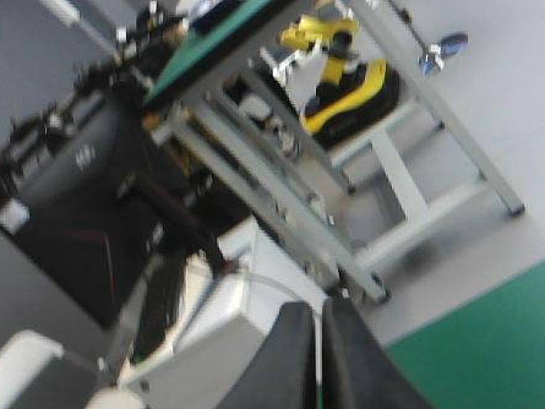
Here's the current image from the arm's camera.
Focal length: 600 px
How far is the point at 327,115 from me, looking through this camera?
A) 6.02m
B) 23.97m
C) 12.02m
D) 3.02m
D
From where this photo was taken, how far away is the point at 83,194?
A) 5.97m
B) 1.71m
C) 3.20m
B
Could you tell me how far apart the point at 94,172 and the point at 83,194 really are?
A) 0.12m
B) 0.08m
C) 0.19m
B
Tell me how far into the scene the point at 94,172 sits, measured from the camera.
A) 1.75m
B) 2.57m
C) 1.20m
A
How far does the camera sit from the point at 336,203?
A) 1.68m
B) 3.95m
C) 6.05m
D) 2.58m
D
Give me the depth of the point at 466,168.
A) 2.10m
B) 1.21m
A
